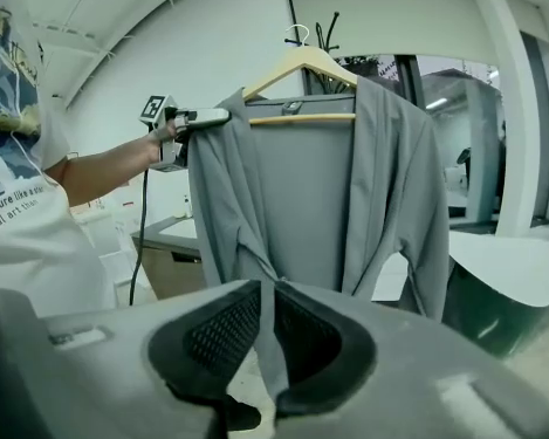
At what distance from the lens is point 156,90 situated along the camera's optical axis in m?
1.05

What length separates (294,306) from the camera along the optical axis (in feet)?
0.29

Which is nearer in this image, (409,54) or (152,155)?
(152,155)

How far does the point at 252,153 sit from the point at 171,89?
1.35 m

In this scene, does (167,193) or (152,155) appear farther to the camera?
(167,193)

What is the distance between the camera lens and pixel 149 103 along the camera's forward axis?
0.26 metres

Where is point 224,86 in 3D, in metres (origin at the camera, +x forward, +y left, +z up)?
(0.898, 0.321, 0.838)

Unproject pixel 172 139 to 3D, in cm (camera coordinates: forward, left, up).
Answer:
(28.3, 19.5, 14.7)

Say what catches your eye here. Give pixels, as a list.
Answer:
- garment (324, 197)

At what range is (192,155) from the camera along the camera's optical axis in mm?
308

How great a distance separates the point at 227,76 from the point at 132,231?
1578 millimetres

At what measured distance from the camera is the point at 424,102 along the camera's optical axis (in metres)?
0.78

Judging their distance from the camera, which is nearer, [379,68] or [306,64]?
[306,64]

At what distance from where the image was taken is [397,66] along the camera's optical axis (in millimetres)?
775

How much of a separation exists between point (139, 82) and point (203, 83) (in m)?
0.84

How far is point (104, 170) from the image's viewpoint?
285 mm

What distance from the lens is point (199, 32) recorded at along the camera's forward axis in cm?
79.9

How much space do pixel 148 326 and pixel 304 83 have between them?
1272mm
